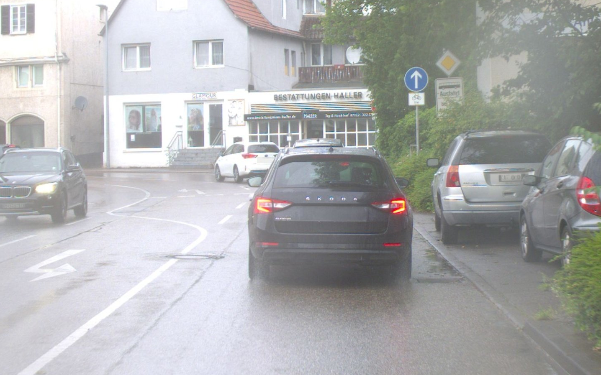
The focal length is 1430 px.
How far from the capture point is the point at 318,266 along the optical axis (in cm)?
1456

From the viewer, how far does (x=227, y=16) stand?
69.3 metres

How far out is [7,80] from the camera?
244 ft

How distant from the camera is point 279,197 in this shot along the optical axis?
14556mm

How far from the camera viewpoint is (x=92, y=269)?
684 inches

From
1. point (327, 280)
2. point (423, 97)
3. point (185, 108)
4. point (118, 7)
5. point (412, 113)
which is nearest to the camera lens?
point (327, 280)

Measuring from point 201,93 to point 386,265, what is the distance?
56089 mm

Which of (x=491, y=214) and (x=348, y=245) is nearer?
(x=348, y=245)

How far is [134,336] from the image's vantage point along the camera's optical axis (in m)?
11.5

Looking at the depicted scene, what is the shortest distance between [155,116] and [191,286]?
56570mm

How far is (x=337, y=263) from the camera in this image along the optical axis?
572 inches

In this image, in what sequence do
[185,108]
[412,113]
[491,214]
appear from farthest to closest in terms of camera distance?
[185,108]
[412,113]
[491,214]

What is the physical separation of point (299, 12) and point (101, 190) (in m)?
44.7

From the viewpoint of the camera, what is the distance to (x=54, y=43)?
239ft

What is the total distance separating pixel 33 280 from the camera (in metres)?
16.1

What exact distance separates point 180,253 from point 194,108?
51.0 metres

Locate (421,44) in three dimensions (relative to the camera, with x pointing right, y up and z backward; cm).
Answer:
(363, 427, -4287)

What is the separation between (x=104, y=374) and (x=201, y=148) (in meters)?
60.3

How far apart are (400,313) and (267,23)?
5699cm

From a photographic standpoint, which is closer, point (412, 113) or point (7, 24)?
point (412, 113)

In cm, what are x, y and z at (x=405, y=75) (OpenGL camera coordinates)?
(318, 337, -4321)

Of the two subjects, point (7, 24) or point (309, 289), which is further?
point (7, 24)

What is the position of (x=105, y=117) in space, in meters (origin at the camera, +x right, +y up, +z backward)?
(-10.31, 3.70, -76.20)
